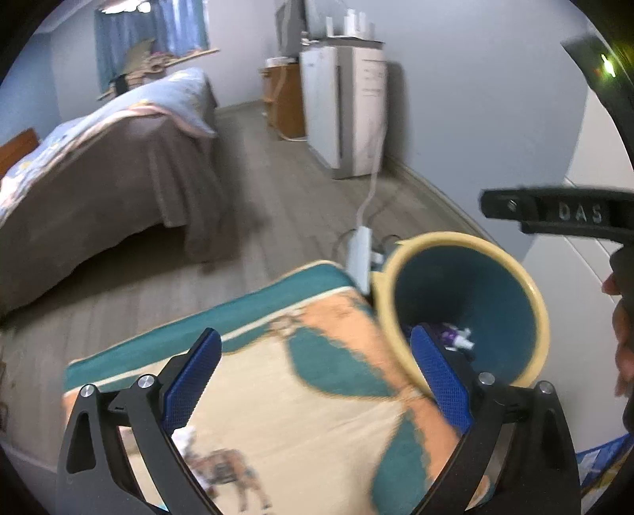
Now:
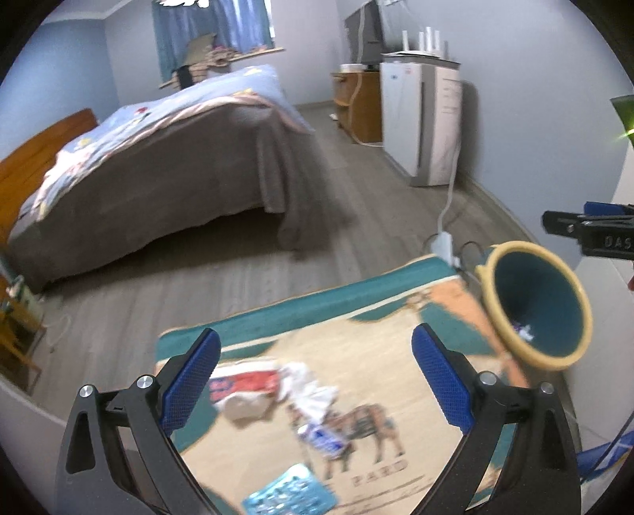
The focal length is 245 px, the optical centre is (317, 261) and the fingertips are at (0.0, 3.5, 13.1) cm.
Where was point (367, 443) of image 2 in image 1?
[229, 491]
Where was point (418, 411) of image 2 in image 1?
[283, 462]
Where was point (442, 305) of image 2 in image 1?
[318, 330]
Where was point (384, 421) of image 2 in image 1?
[244, 470]
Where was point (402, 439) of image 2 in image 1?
[267, 491]
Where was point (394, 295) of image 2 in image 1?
[256, 319]
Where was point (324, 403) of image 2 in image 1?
[183, 443]
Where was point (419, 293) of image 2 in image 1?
[287, 316]
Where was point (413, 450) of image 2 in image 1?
[281, 503]
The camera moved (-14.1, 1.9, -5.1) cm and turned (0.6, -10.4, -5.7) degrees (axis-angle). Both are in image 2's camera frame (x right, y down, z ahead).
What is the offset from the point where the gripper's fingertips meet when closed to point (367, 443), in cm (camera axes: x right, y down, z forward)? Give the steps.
In image 1: (229, 491)
Lens distortion: too large to triangulate
Depth ≈ 21.9 cm
Right of the camera ≈ 5.7 cm
Down from the camera ≈ 20.9 cm
From the fingertips = (right, down, depth) - fingertips = (5.7, 20.9, 21.9) - (0.0, 3.5, 13.1) = (5.7, 17.4, 8.8) cm
Would closing now pinch that exact spot? no
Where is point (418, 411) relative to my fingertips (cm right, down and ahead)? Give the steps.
In image 1: (283, 462)
Lens distortion: too large to triangulate
Depth ≈ 23.5 cm
Right of the camera ≈ 12.1 cm
Down from the camera ≈ 18.0 cm
From the fingertips = (right, down, depth) - fingertips = (12.1, 18.0, 23.5) - (0.0, 3.5, 13.1) = (12.1, 14.5, 10.4) cm
Would closing now pinch that exact spot? no
